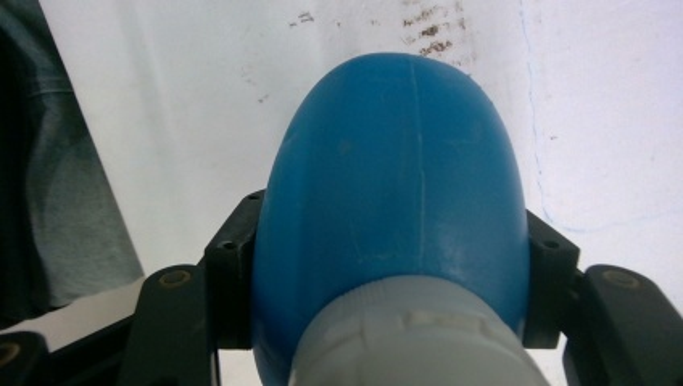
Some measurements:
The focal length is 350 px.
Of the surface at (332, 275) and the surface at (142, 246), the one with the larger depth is the surface at (142, 246).
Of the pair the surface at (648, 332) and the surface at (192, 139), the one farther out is the surface at (192, 139).
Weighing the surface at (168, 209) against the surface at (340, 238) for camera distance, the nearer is the surface at (340, 238).
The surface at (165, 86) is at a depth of twenty-three centimetres.
